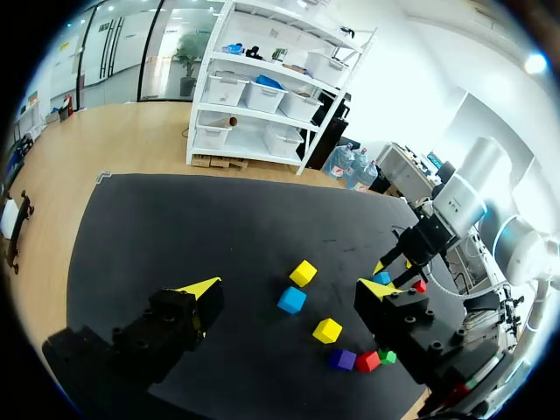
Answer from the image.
farther object (pixel [404, 127] | pixel [275, 261]):
Pixel [404, 127]
nearer to lens (pixel [401, 128] / pixel [241, 333]):
Pixel [241, 333]
pixel [171, 95] depth estimate:
2170 mm
camera-to-pixel [272, 261] distance:
320 mm
pixel [381, 281] range from camera:
350 mm
